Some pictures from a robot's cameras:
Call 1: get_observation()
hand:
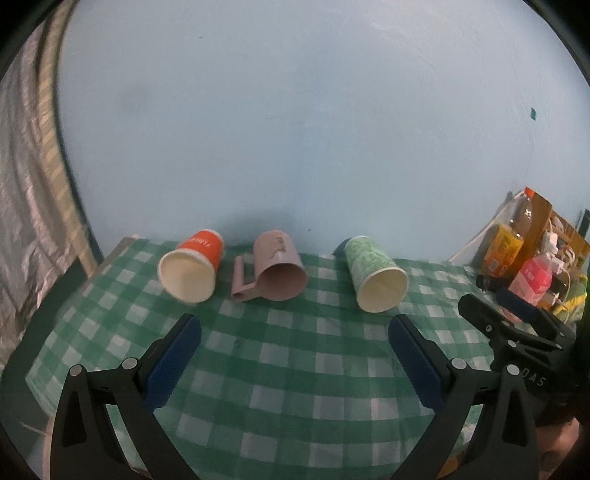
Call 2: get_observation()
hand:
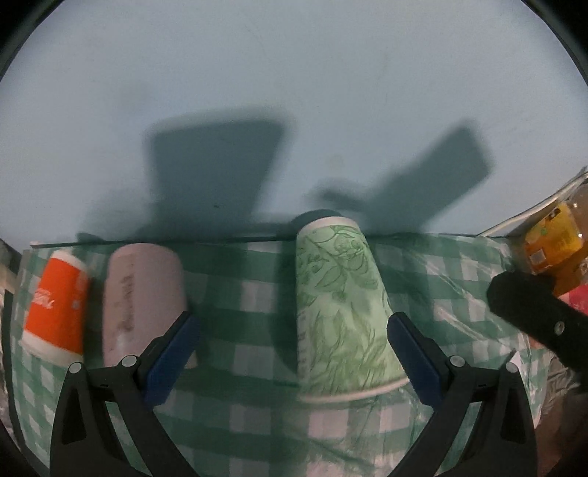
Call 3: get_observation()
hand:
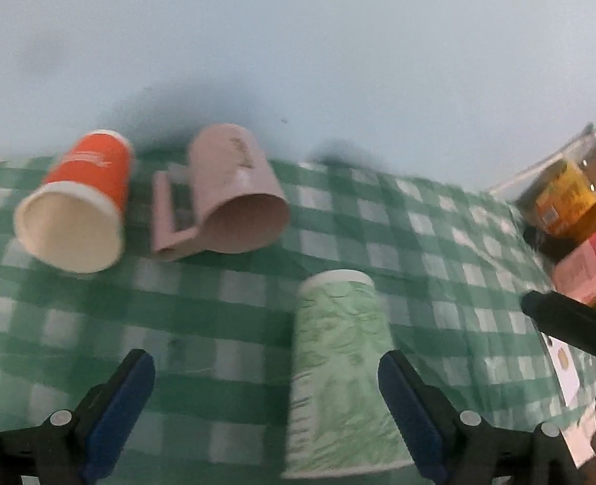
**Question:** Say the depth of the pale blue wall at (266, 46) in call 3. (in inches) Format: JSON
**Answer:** {"answer_in": 9.6}

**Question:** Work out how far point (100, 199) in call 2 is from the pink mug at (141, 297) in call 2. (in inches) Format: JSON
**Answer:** {"answer_in": 4.6}

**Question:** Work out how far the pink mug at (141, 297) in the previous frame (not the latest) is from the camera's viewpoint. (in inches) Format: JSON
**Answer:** {"answer_in": 4.9}

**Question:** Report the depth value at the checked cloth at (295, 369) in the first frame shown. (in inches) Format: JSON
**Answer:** {"answer_in": 9.7}

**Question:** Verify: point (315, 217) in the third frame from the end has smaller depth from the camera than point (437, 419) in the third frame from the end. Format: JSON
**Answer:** {"answer": false}

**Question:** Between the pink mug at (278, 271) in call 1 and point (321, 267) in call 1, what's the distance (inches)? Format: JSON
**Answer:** {"answer_in": 4.0}

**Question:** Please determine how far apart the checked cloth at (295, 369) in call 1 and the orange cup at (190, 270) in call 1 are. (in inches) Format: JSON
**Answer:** {"answer_in": 7.6}

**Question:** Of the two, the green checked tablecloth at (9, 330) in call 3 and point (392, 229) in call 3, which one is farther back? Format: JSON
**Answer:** {"answer": "point (392, 229) in call 3"}

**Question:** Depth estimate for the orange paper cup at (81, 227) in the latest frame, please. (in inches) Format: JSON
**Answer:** {"answer_in": 7.6}

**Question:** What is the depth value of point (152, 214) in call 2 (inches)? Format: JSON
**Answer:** {"answer_in": 7.3}

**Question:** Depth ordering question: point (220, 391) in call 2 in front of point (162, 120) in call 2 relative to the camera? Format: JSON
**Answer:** {"answer": false}

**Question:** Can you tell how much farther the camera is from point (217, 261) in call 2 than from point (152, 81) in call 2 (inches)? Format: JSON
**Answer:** {"answer_in": 5.2}

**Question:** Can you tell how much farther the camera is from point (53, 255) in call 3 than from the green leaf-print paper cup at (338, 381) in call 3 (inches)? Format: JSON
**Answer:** {"answer_in": 1.4}

